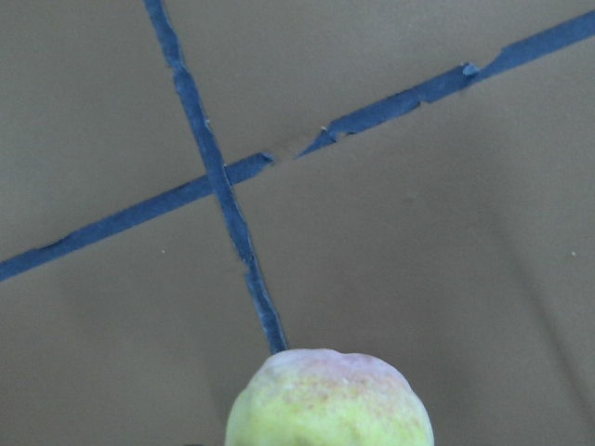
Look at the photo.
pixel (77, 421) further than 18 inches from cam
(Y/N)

N

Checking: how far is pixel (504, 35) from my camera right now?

18.6 centimeters

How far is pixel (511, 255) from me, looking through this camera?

18.6 centimeters

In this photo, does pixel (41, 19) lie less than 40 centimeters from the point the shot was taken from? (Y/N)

Y

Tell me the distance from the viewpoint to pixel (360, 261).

19.9 centimeters

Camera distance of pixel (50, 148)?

23.1 centimeters

